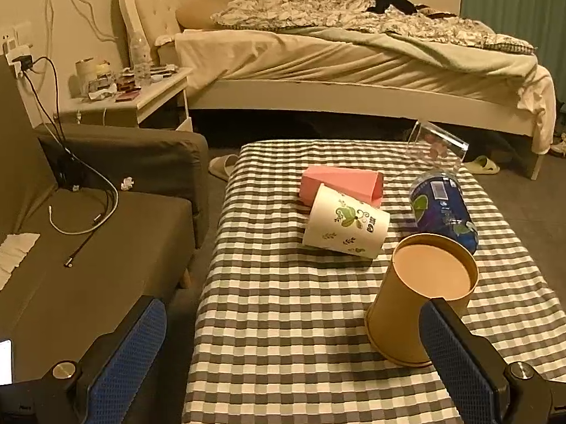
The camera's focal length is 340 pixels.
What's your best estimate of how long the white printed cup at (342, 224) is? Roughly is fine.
8 cm
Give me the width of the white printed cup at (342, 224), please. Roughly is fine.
6 cm
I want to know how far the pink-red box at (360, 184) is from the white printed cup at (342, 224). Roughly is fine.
7 cm
